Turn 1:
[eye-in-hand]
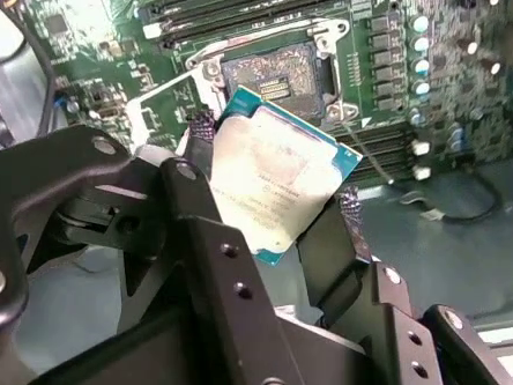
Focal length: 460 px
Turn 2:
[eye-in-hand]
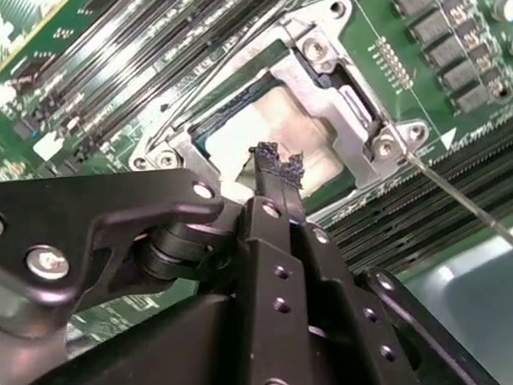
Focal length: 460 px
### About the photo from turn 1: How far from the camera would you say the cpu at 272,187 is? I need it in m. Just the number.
0.147

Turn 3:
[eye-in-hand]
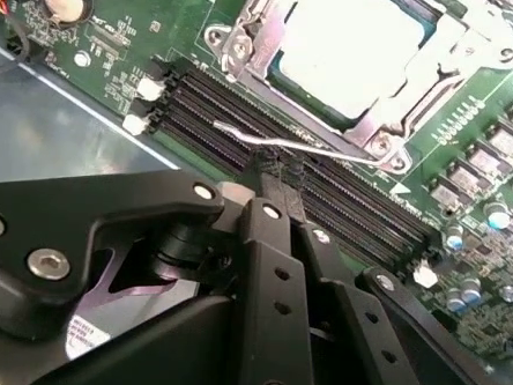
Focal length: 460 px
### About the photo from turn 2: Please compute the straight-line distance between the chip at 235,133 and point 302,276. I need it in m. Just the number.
0.088

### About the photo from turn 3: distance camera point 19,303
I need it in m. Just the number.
0.063

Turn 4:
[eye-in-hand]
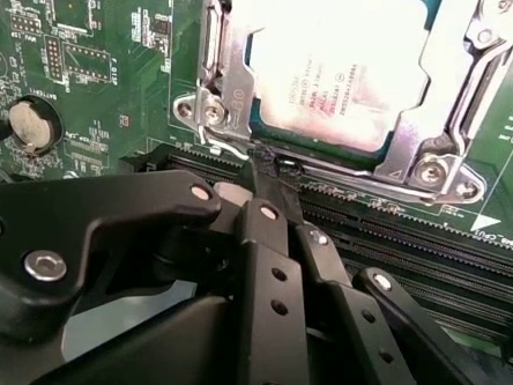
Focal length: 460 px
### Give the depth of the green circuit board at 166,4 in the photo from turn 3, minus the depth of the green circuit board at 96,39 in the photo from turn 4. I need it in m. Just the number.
0.035

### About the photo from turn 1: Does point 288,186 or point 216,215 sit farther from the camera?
point 288,186

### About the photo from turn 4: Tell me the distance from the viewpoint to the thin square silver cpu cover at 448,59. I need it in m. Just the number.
0.120

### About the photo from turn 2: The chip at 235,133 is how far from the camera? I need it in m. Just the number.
0.172

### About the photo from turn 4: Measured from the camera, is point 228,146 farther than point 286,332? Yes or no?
Yes.

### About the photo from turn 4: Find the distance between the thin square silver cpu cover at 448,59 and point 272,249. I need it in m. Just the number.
0.067

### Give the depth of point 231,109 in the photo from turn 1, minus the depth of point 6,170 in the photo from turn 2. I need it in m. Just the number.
-0.052

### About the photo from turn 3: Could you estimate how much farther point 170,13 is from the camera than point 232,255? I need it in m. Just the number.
0.085

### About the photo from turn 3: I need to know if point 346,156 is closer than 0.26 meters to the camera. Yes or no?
Yes.

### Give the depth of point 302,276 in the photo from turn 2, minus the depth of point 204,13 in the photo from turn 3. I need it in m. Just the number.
-0.093

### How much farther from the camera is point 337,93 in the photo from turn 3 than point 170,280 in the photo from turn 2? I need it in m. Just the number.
0.073

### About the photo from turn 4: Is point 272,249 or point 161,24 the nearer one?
point 272,249

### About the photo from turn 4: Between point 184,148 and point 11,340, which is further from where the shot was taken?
point 184,148

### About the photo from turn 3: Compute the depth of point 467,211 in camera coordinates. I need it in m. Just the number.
0.202

